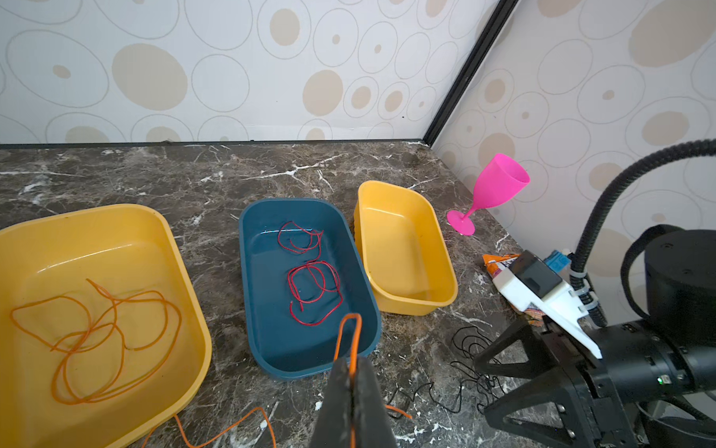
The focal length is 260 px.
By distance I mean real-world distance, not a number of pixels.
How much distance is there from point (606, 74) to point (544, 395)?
0.643 m

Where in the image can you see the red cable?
(314, 282)

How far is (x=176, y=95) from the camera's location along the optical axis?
47.9 cm

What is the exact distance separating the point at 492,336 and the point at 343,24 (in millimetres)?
627

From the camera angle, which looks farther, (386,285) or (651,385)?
(386,285)

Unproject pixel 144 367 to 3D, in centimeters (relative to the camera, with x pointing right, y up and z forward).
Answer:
(-23.3, -14.6, 28.2)

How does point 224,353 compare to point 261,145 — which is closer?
point 224,353

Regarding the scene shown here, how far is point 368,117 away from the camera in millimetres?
745

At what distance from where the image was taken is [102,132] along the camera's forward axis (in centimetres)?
45.8

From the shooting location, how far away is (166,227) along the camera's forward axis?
322mm

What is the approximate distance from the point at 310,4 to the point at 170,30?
0.239 metres

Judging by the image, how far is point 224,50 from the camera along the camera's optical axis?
0.469 metres

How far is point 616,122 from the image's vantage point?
0.556 metres

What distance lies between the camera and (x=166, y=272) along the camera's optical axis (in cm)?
34.6

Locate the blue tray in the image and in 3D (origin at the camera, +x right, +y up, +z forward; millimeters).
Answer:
(262,314), at (-131, -115, 359)

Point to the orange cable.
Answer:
(112, 310)

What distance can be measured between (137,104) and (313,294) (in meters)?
0.445

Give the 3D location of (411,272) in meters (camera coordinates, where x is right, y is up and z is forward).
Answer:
(0.099, -0.084, 0.496)

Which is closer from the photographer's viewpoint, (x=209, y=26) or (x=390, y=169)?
(x=209, y=26)

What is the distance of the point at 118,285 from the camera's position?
31.9cm
